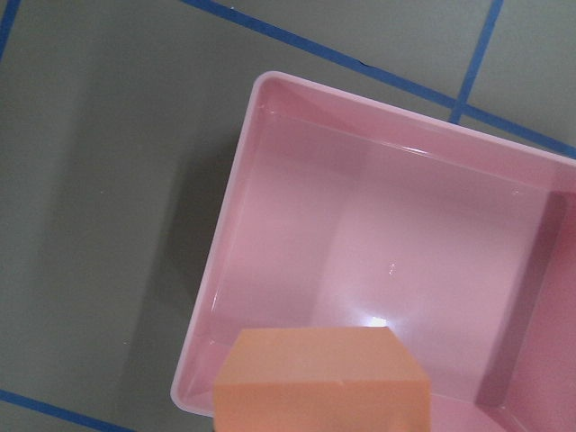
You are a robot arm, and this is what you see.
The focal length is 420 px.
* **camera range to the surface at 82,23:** 36.2cm
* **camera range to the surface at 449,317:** 40.7cm
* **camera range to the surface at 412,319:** 40.5cm
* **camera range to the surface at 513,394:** 41.1cm
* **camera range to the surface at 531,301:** 41.1cm
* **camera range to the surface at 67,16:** 36.0cm
